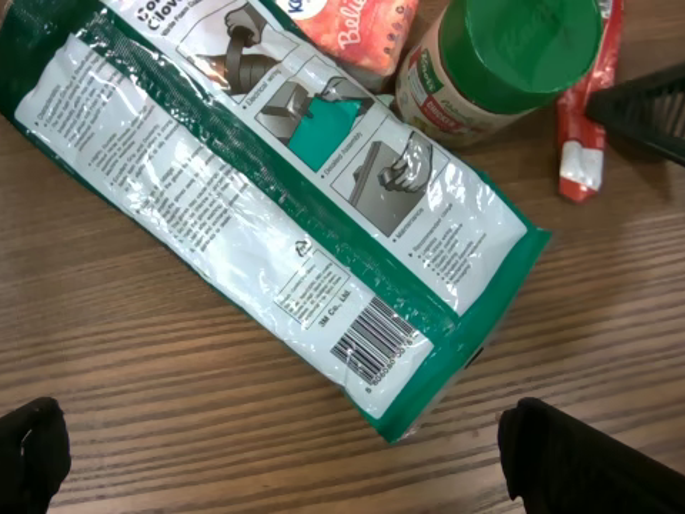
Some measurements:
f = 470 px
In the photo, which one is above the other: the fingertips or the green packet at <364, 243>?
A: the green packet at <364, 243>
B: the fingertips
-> A: the green packet at <364, 243>
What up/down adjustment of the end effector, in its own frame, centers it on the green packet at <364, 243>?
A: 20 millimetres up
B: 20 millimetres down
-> B: 20 millimetres down
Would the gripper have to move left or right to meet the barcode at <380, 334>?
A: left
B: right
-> B: right
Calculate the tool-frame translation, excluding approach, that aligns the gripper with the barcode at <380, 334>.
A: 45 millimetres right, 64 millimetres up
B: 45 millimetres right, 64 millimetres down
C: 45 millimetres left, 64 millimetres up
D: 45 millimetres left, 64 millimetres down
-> B: 45 millimetres right, 64 millimetres down
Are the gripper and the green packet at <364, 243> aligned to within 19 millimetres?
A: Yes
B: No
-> B: No
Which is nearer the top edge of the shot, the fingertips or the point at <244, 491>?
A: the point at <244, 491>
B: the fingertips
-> B: the fingertips
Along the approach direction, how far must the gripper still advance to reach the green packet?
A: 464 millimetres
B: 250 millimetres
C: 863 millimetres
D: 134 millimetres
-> D: 134 millimetres
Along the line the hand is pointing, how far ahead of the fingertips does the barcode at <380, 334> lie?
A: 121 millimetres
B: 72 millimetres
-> A: 121 millimetres
